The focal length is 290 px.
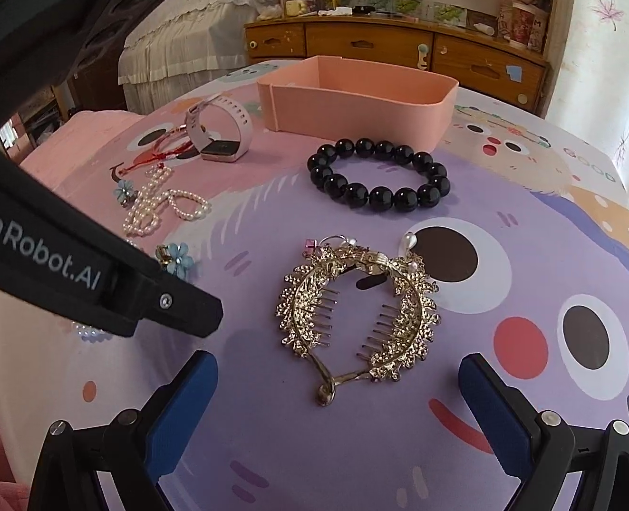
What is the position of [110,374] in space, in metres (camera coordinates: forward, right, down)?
(0.102, -0.096, 0.052)

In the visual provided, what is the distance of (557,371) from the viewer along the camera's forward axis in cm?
8.4

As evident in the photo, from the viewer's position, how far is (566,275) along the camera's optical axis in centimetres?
11.4

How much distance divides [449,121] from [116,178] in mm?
310

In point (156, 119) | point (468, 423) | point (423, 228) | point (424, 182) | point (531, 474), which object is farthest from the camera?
point (156, 119)

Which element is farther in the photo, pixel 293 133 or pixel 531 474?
pixel 293 133

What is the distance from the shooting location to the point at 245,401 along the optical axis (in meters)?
0.094

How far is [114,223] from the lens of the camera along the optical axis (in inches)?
6.81

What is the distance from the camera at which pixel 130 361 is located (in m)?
0.107

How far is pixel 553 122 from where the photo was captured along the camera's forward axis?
0.350 meters

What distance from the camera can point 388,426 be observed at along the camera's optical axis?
8.4 centimetres

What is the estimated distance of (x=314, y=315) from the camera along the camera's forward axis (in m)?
0.115

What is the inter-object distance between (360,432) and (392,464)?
0.052 ft

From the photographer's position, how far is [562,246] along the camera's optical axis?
127mm

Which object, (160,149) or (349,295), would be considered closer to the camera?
(349,295)

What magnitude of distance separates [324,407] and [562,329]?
113mm

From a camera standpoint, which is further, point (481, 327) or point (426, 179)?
point (426, 179)

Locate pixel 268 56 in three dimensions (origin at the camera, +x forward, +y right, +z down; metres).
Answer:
(1.029, -0.211, -0.855)

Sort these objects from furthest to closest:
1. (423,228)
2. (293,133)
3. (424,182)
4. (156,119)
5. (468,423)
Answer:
1. (156,119)
2. (293,133)
3. (424,182)
4. (423,228)
5. (468,423)

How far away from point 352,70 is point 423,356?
0.304 metres

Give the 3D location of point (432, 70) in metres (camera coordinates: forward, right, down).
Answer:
(0.707, 0.343, -0.576)

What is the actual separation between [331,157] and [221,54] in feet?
4.428

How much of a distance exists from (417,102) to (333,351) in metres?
0.273
